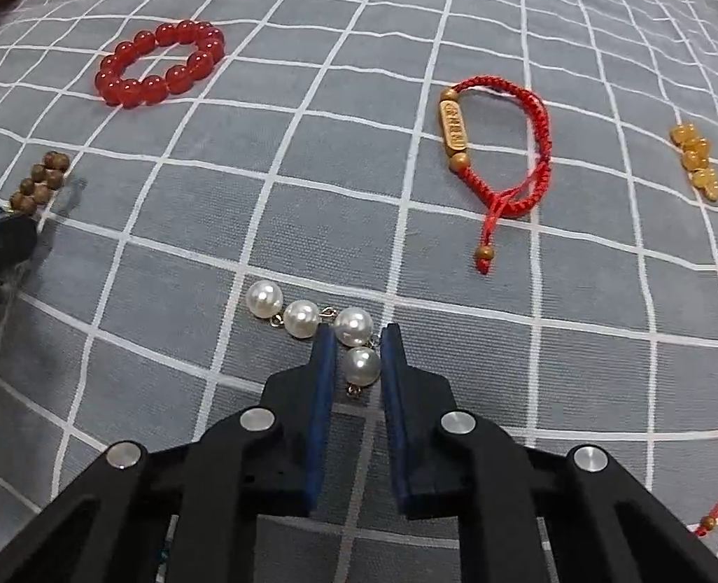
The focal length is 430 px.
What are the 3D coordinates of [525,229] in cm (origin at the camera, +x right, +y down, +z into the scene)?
(6.1, -2.2, 14.9)

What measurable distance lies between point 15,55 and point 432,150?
0.293 meters

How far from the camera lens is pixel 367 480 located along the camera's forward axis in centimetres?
11.8

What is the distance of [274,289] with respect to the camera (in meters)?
0.134

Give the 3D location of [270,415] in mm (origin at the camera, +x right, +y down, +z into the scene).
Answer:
(-16, 23, 77)

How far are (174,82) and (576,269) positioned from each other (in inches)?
7.64

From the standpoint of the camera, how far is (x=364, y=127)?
0.548ft

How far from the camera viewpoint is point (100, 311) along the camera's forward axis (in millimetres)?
134

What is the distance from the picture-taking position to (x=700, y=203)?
158 mm

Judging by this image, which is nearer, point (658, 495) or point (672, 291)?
point (658, 495)

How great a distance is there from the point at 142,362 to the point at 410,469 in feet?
0.322

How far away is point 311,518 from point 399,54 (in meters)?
0.202

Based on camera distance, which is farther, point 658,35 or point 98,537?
point 658,35

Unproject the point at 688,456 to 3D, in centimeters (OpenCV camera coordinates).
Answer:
(11.9, 6.6, 11.6)

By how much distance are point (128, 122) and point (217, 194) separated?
7.1 cm

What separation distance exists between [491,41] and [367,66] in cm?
7.7

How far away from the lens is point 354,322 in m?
0.129

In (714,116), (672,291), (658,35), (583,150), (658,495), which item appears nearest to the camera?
(658,495)

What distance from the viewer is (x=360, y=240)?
145mm

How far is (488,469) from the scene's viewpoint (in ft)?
0.212

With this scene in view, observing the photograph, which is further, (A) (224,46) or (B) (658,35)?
(B) (658,35)

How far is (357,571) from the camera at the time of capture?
4.24 inches

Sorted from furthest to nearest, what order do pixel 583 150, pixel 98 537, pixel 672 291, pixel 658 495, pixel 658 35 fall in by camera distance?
pixel 658 35, pixel 583 150, pixel 672 291, pixel 658 495, pixel 98 537
